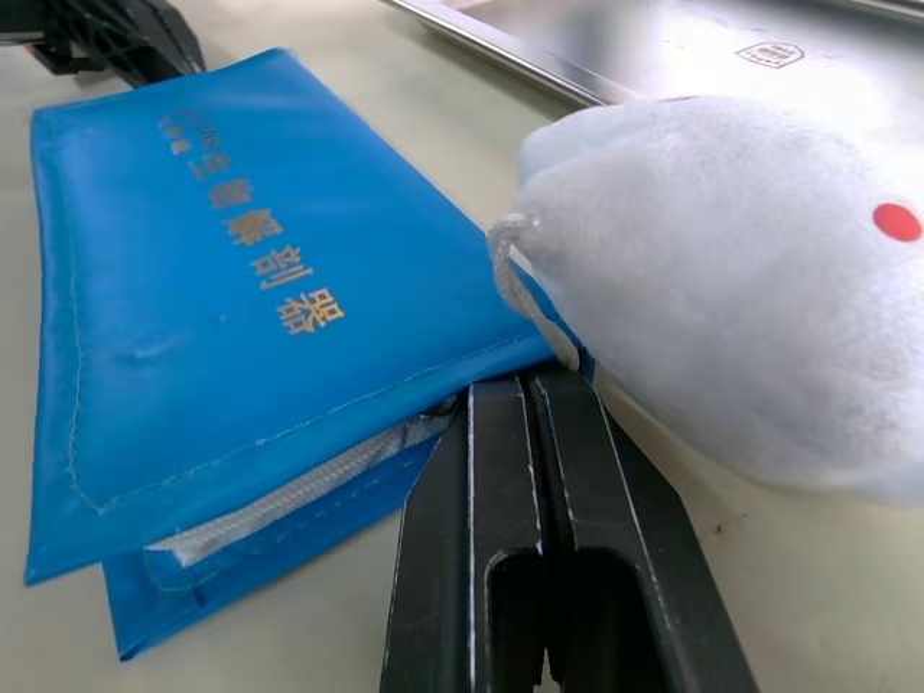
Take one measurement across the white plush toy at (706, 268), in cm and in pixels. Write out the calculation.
Physical span ≈ 4.7 cm
Opposite edges: (706, 97), (706, 454)
Span in pixels = 454 - 97 = 357 px
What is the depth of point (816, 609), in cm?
8.1
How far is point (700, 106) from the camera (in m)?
0.075
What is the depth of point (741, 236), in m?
0.063
